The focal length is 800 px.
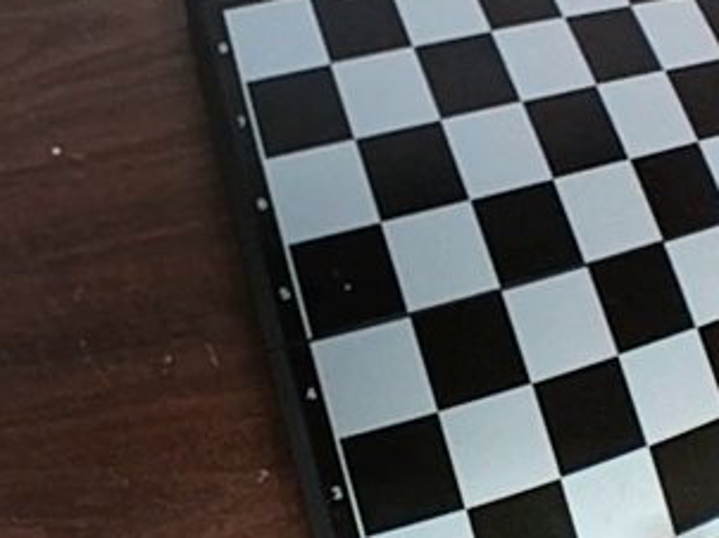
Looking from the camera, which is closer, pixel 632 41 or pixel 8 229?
pixel 8 229

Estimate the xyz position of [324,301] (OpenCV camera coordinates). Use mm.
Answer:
(-11, 10, 256)

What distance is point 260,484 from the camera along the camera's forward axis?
252 mm

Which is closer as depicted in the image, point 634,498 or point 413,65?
point 634,498

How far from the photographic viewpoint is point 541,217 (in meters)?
0.27

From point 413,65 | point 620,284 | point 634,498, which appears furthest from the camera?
point 413,65

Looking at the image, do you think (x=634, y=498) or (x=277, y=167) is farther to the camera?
(x=277, y=167)

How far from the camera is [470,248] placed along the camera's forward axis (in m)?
0.26

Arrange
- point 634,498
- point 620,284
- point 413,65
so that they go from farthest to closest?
1. point 413,65
2. point 620,284
3. point 634,498

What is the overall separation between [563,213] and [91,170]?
16.9 centimetres

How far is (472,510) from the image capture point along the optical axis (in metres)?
0.24

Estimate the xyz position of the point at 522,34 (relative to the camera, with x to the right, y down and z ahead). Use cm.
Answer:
(6.3, -8.8, 29.2)

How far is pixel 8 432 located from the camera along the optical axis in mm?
250

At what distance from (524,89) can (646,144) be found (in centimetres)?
5.0

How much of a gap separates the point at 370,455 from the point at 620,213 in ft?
0.39

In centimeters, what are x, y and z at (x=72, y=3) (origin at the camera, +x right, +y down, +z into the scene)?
(-11.8, -10.9, 30.3)

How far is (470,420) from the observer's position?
0.25m

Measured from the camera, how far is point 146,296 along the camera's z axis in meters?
0.27

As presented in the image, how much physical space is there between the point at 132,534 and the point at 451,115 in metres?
0.18

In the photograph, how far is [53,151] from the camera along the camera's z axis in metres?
0.28

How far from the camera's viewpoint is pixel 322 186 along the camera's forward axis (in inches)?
10.53

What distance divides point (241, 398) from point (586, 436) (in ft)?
0.37

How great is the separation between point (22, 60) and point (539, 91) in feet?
0.66
